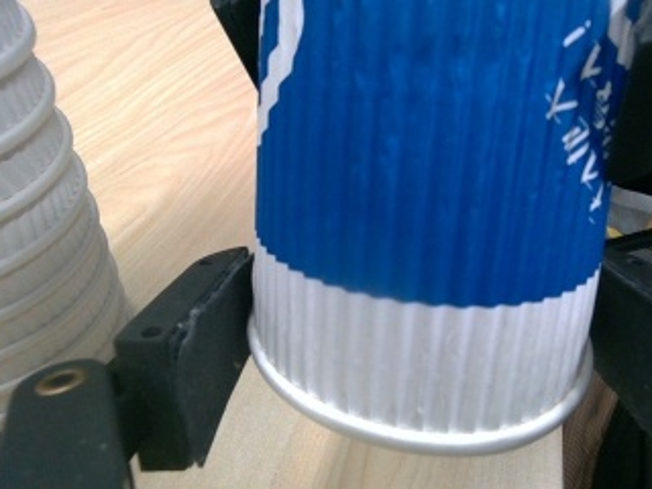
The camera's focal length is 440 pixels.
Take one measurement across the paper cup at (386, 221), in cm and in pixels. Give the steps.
Physical size ≈ 4.9 cm
Edge pixels: (257, 217), (603, 229)
Size in pixels = √((603 − 257)² + (229 − 217)²) = 346 px
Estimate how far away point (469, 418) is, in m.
0.061
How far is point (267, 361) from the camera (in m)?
0.074
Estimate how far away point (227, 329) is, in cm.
7.5
